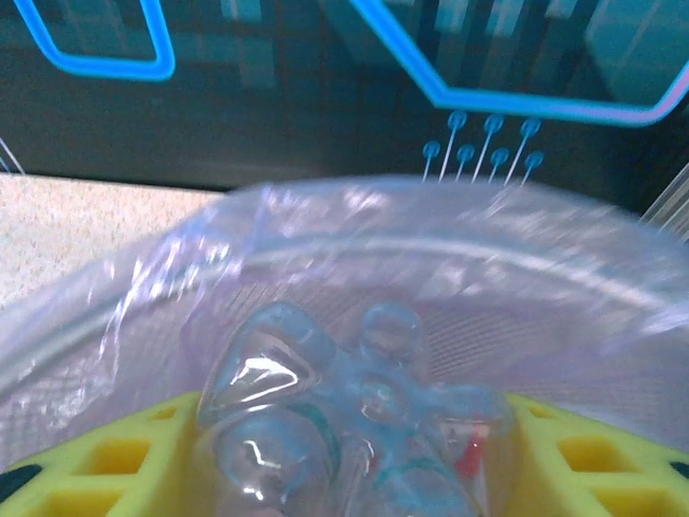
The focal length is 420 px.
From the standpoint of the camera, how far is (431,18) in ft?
1.142

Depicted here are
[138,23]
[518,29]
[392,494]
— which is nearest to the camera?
[392,494]

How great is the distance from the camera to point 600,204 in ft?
1.594

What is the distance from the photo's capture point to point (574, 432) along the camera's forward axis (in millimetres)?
71

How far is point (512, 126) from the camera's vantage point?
0.419 m

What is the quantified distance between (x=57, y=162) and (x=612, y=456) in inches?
24.14

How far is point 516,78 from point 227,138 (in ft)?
0.978

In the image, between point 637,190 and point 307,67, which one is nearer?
point 307,67

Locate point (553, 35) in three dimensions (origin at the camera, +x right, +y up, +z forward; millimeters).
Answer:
(174, 190, 348)

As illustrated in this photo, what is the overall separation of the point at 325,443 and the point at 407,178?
0.435m

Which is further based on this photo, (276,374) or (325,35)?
(325,35)

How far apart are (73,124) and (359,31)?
1.094 feet

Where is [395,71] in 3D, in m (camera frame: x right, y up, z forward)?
(0.046, 0.176, 0.387)

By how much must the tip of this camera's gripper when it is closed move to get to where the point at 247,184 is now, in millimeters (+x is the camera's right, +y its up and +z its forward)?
(-122, 130, 419)

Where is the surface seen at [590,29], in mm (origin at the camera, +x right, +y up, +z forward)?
(201, 192, 343)

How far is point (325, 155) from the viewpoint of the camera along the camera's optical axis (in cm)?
46.9

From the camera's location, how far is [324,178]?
1.621ft

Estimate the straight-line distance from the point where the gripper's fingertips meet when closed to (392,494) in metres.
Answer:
0.027

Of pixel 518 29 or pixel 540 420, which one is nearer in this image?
pixel 540 420

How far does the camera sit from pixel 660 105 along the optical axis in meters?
0.386

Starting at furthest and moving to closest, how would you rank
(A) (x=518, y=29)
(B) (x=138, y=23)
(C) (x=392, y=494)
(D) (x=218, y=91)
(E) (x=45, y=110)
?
(E) (x=45, y=110)
(D) (x=218, y=91)
(B) (x=138, y=23)
(A) (x=518, y=29)
(C) (x=392, y=494)

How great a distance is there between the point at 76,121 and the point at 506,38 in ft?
1.469

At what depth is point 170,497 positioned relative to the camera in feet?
0.227

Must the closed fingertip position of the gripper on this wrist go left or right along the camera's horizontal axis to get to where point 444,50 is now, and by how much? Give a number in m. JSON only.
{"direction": "right", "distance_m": 0.085}

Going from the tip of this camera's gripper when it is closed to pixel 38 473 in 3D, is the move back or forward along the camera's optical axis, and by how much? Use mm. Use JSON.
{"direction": "back", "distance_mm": 32}

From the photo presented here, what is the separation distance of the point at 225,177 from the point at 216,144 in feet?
0.151

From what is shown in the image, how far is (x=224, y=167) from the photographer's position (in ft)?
1.621
